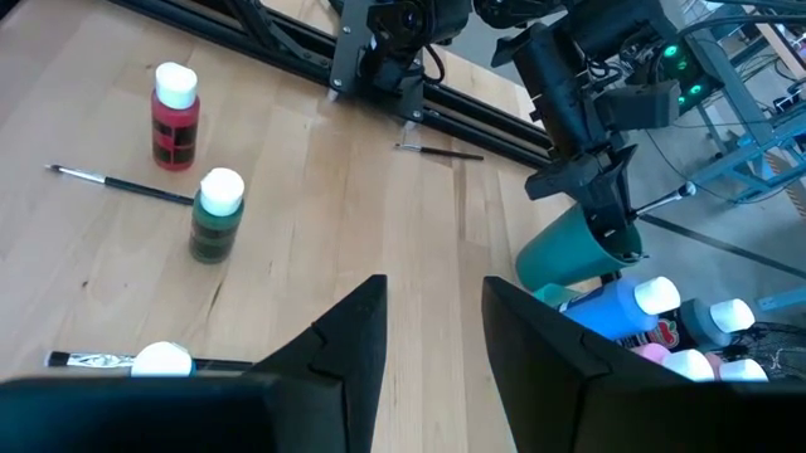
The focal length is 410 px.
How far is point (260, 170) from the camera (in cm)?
40.5
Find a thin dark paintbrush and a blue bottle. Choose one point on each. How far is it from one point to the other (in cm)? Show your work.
Thin dark paintbrush: pixel (116, 183), depth ≈ 33.5 cm
Blue bottle: pixel (617, 310), depth ≈ 35.0 cm
Difference across the image ≈ 43.5 cm
Depth difference = 35.0 − 33.5 = 1.5 cm
Distance = √(difference across the image² + depth difference²) = √(43.5² + 1.5²) = 43.5 cm
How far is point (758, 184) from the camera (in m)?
2.99
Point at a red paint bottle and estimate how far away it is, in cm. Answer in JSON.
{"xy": [174, 100], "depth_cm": 30.1}
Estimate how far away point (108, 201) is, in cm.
32.8
